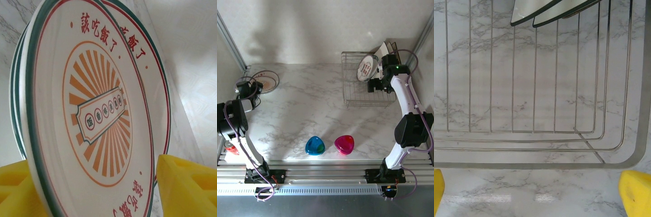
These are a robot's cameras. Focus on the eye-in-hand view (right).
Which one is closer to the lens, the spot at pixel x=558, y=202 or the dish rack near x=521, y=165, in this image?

The dish rack near x=521, y=165.

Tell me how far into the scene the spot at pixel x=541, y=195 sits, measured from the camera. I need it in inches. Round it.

Roughly 11 in.

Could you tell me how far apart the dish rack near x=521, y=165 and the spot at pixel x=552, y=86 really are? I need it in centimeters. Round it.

Roughly 14 cm.

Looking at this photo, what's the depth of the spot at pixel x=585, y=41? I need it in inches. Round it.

Roughly 11 in.

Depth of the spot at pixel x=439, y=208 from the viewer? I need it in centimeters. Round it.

Roughly 27 cm.

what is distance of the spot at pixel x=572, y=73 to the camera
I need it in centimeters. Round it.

Roughly 28 cm.

